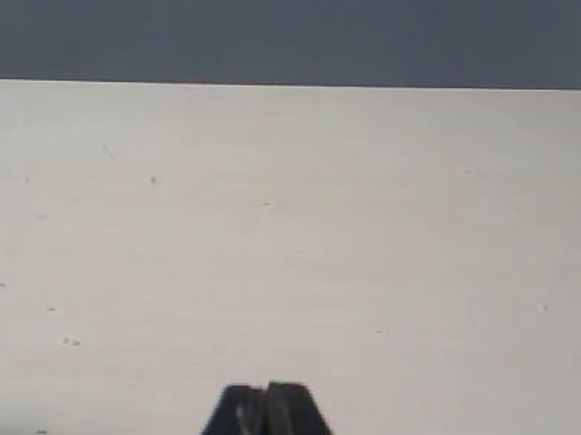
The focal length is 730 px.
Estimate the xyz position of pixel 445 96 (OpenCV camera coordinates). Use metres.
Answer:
(0.138, -0.108, 0.666)

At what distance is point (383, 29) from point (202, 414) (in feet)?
2.179

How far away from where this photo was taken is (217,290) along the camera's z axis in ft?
1.384

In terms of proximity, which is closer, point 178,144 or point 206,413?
point 206,413

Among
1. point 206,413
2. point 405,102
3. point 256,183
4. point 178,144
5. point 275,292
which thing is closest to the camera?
point 206,413

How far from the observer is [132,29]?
90.7cm

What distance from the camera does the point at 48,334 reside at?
0.386 m

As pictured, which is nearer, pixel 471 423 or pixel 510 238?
pixel 471 423

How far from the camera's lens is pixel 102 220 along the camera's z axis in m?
0.478

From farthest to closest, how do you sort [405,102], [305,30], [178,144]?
[305,30], [405,102], [178,144]

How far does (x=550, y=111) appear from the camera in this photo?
0.646m

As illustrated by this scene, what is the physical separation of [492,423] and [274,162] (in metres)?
0.272

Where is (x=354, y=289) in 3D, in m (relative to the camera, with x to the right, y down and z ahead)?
(0.037, 0.042, 0.429)

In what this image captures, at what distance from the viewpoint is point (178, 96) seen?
0.651 m

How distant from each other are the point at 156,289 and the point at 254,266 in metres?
0.061

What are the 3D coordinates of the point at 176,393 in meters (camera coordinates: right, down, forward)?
(-0.055, 0.085, 0.353)

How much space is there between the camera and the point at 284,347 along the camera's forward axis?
38.4cm

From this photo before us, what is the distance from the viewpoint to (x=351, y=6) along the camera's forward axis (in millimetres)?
889

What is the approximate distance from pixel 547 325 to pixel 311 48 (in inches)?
23.06

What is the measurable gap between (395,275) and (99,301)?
0.173 meters

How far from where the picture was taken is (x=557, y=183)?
54.2 centimetres

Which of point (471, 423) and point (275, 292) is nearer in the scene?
point (471, 423)

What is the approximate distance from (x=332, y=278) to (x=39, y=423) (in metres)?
0.183
